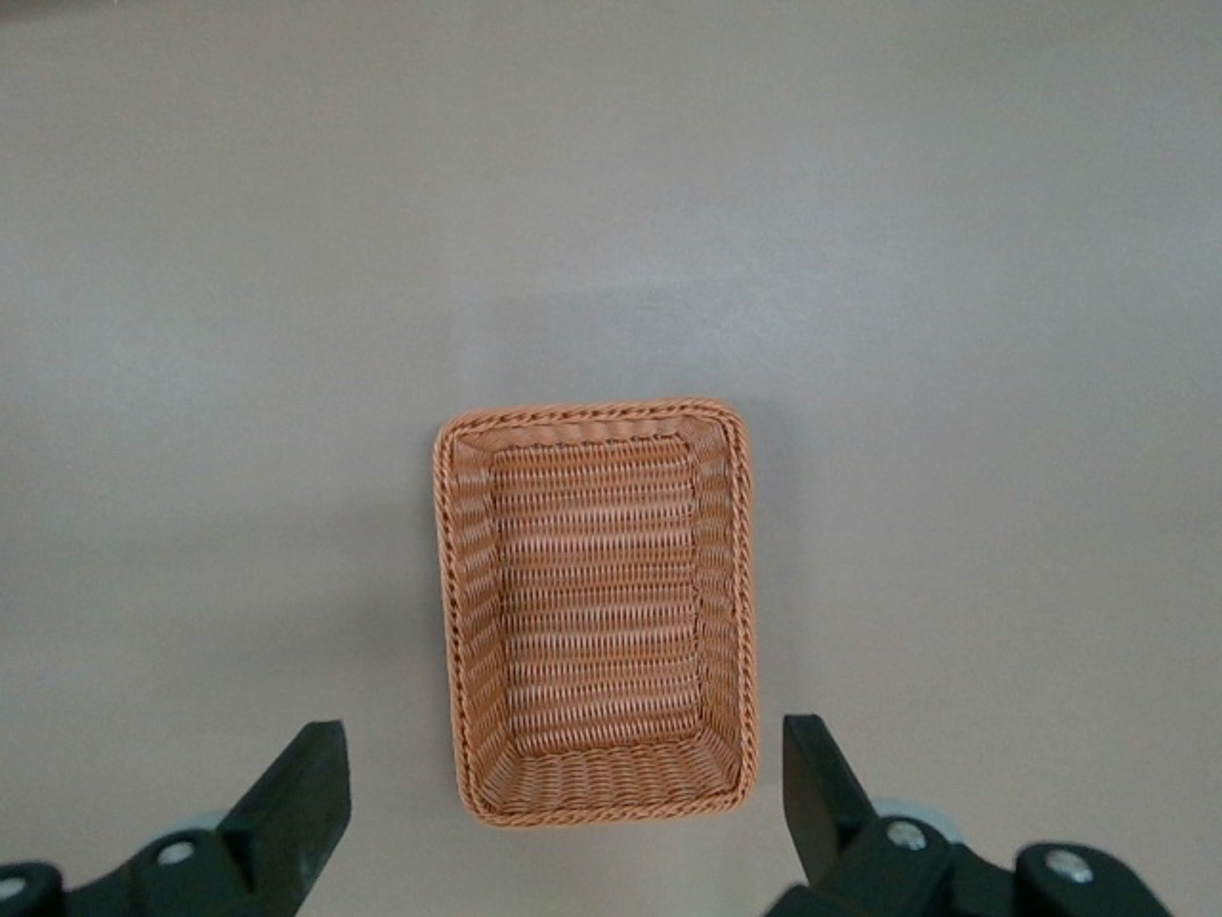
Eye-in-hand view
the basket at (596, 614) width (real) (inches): 9.4
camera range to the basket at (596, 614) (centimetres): 63.6
